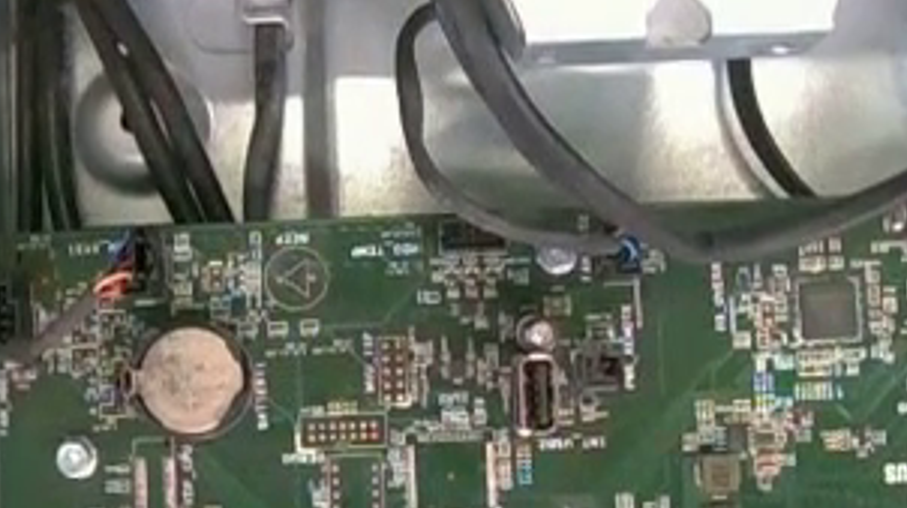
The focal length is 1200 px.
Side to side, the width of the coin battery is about twenty-one millimetres.
